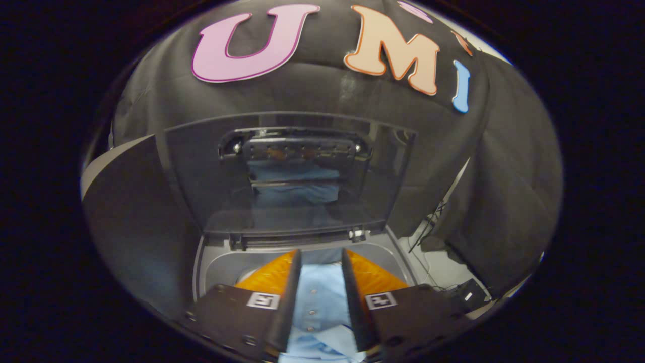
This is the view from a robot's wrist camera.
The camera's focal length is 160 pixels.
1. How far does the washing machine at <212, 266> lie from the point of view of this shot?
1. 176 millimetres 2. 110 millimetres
1. 176 millimetres
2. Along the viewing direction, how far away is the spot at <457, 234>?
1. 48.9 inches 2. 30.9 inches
2. 30.9 inches
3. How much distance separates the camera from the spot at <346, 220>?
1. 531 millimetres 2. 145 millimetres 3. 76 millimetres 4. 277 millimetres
4. 277 millimetres
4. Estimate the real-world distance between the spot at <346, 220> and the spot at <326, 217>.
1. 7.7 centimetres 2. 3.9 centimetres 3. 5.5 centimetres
2. 3.9 centimetres
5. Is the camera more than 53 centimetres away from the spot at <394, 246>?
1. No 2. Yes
1. No
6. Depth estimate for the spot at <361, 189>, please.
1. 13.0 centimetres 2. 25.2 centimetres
2. 25.2 centimetres
